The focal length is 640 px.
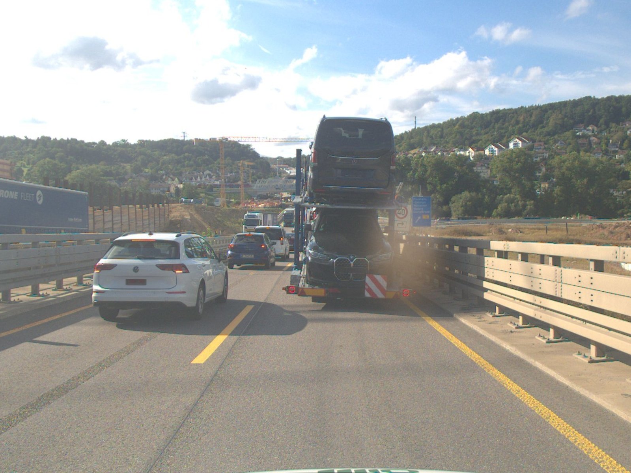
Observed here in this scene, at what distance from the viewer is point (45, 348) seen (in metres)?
8.69

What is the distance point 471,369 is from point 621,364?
1661 millimetres

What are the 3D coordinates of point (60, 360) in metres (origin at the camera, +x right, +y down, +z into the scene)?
(-3.04, 1.40, 7.69)

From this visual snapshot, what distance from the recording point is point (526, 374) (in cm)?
712

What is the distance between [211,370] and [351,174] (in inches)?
264

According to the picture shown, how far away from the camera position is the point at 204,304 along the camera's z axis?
1137cm

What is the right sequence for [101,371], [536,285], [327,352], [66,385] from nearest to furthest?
1. [66,385]
2. [101,371]
3. [327,352]
4. [536,285]

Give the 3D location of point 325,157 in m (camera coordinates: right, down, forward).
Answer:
(0.21, -1.54, 12.98)

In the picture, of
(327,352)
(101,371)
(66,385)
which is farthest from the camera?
(327,352)

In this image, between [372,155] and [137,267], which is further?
[372,155]

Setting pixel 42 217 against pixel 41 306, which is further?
pixel 42 217

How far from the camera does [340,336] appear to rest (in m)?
9.51

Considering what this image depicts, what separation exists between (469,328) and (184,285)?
4649 mm

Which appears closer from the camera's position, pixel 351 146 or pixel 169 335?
pixel 169 335

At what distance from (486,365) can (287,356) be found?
96.2 inches

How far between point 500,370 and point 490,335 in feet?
7.97

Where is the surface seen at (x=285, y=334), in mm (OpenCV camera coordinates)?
(-448, 1403, 9637)

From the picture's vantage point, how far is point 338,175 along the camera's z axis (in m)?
13.0

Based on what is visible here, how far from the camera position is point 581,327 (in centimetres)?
751

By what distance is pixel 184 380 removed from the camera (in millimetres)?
6735

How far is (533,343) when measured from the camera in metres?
8.61

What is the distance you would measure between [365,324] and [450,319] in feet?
5.90

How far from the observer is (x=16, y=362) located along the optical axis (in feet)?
24.8
